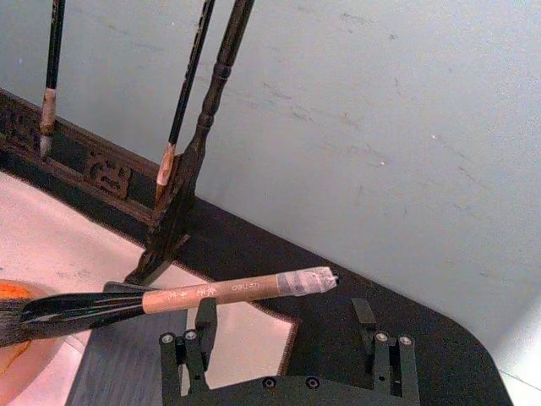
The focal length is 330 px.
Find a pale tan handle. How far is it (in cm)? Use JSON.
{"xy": [318, 279], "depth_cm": 18.9}
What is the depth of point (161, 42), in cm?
43.0
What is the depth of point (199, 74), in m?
0.432
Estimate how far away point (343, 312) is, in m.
0.379
